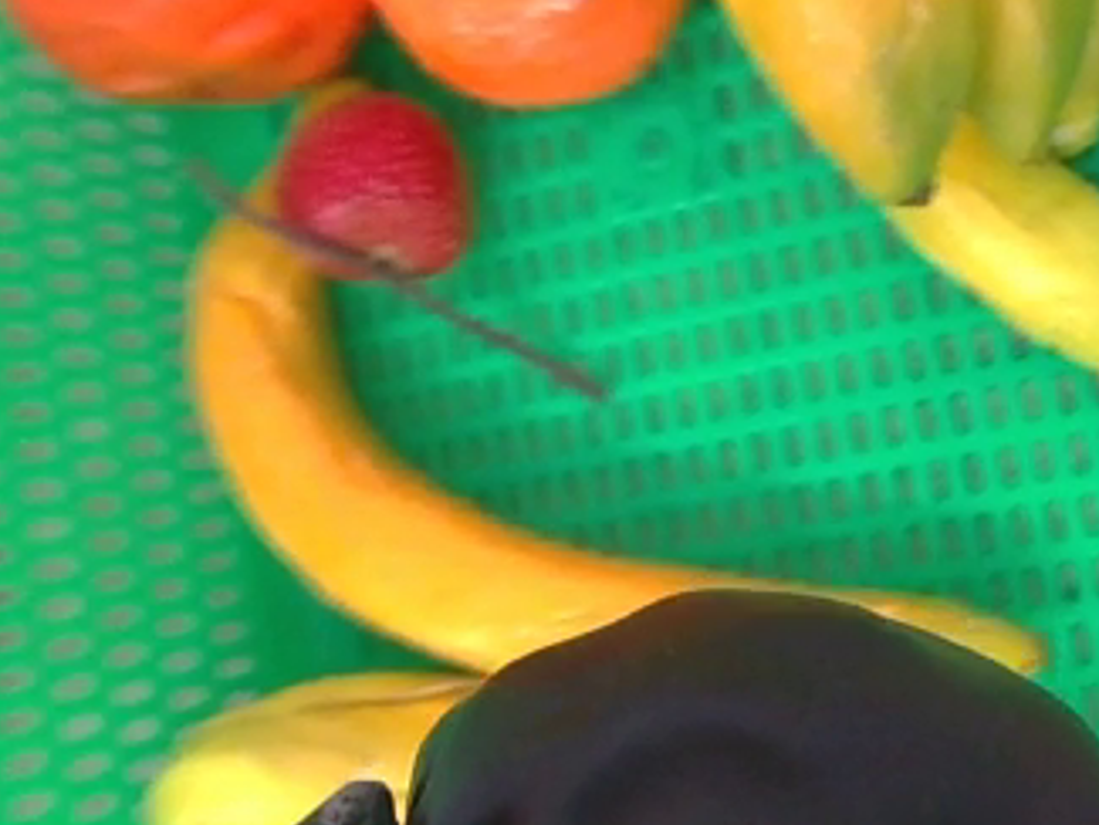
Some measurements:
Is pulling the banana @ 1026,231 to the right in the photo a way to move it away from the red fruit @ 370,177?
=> Yes.
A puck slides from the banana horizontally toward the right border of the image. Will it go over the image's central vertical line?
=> No.
